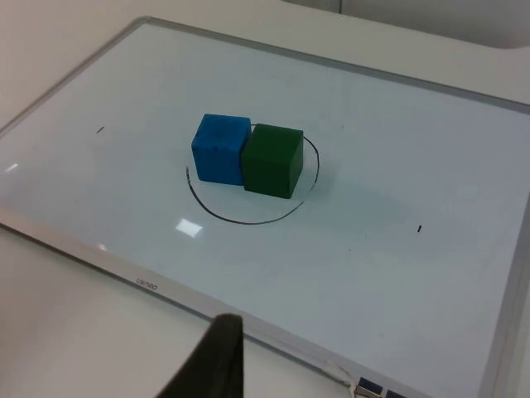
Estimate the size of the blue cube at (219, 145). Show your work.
True span ≈ 6.7 cm
Edges: (214, 181), (224, 115)
Span in the image = √((224 − 214)² + (181 − 115)²) = 67 px
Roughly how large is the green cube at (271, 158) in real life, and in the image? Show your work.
True span ≈ 6.7 cm
Edges: (266, 194), (277, 127)
Span in the image = √((277 − 266)² + (194 − 127)²) = 68 px
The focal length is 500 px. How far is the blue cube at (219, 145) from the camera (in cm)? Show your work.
Depth = focal length × true span / span in the image = 500 × 6.7 / 67 = 50.0 cm
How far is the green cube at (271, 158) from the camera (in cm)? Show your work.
Depth = focal length × true span / span in the image = 500 × 6.7 / 68 = 49.3 cm
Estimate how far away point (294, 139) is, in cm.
48.5
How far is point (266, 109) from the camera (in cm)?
60.1
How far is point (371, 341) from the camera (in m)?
0.396
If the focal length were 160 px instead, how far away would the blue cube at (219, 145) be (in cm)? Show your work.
Depth = focal length × true span / span in the image = 160 × 6.7 / 67 = 16.0 cm
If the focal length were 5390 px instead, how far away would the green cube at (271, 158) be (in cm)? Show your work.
Depth = focal length × true span / span in the image = 5390 × 6.7 / 68 = 531.1 cm
